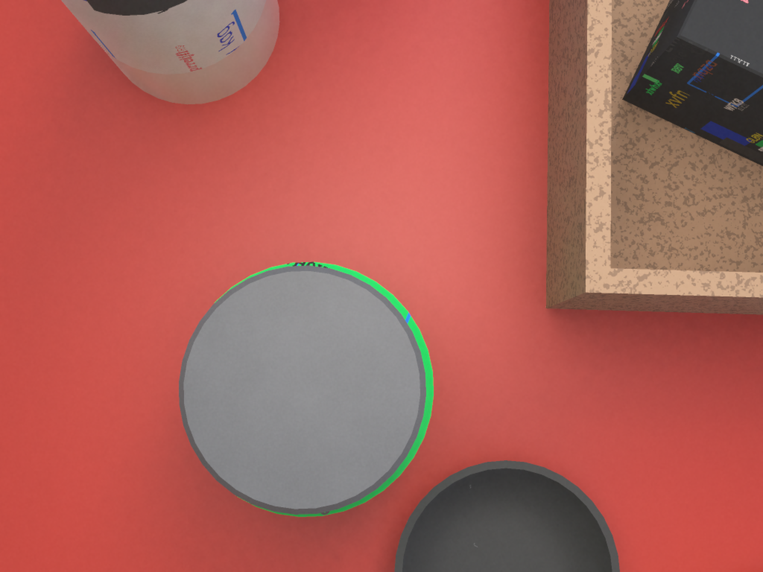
the jar at pixel (x=306, y=389) or the spot at (x=657, y=33) in front:
the jar at pixel (x=306, y=389)
which farther the spot at (x=476, y=545) vs the spot at (x=409, y=418):
the spot at (x=476, y=545)
range to the spot at (x=600, y=323):
0.387 m
the spot at (x=674, y=498) vs the spot at (x=326, y=410) nearer camera:
the spot at (x=326, y=410)
the spot at (x=746, y=534) z-depth:
0.379 m
the jar at pixel (x=306, y=389) to the spot at (x=674, y=498) straight line:
0.179 m
